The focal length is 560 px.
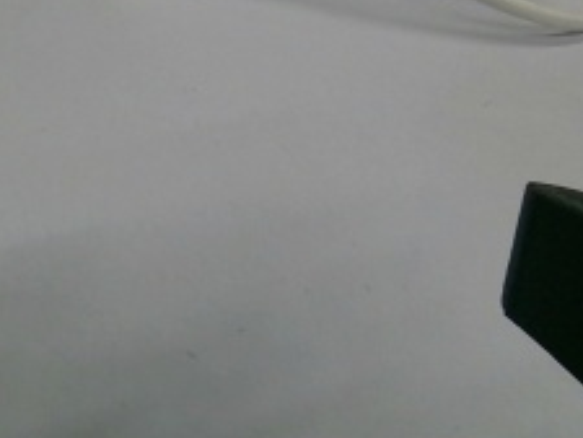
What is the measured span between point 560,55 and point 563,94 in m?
0.025

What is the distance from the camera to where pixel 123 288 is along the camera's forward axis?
0.458 feet

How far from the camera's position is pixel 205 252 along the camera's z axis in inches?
5.99

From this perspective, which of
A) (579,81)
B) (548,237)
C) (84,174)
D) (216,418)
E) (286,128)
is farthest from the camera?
(579,81)

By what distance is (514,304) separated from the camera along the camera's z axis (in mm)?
102

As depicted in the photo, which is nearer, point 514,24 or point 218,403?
point 218,403

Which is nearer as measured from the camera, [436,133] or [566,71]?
[436,133]

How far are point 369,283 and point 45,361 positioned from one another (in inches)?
3.44

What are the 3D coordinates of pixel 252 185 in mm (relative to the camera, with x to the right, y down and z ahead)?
(-12, -10, 169)

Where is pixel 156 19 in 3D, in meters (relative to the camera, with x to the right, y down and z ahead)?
(-0.050, -0.074, 0.199)

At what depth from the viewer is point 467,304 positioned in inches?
6.55

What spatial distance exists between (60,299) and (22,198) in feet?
0.108

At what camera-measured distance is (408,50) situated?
22.5 cm

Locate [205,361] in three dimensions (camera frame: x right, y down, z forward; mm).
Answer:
(-21, 34, 136)

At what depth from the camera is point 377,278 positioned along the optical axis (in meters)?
0.163

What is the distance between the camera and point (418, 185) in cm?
18.7

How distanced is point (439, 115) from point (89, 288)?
136 millimetres

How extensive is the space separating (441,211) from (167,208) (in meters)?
0.085

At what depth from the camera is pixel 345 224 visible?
17.0cm

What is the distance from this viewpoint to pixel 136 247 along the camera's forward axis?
14.7cm

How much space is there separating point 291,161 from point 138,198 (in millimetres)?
50

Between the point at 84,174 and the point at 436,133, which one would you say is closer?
the point at 84,174

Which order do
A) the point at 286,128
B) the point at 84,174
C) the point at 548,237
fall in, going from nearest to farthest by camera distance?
the point at 548,237
the point at 84,174
the point at 286,128
